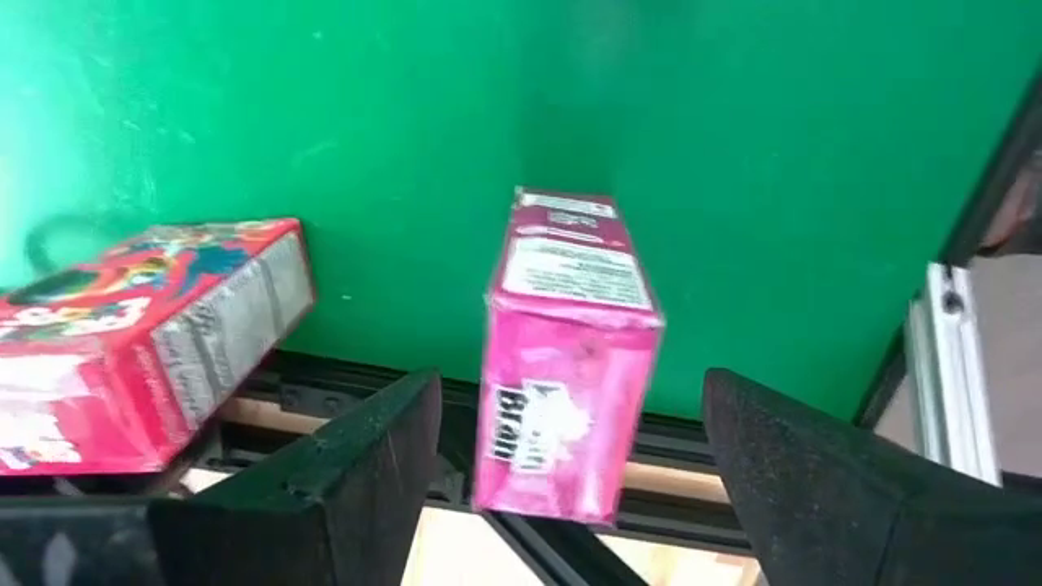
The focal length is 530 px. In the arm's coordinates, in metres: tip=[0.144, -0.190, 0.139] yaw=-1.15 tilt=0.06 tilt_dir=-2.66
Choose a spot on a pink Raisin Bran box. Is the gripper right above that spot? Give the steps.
Pink Raisin Bran box: at (577, 323)
Where the gripper would land: (566, 339)
Error right in the image: about 0.003 m
Error up in the image: about 0.004 m
Image right, in the arm's axes = (cos(yaw), sin(yaw)) = (cos(-1.15), sin(-1.15)) = (0.408, -0.913)
Image up, in the arm's axes = (-sin(yaw), cos(yaw)) = (0.913, 0.408)
Move = error right * image right + error up * image up = 0.003 * (0.408, -0.913) + 0.004 * (0.913, 0.408) = (0.005, -0.001) m
Goal = tip + move = (0.144, -0.190) + (0.005, -0.001) = (0.149, -0.191) m
Distance to move = sqrt(0.005^2 + (-0.001)^2) = 0.005 m
Lined up (within 0.02 m)? 0.005 < 0.02, so yes
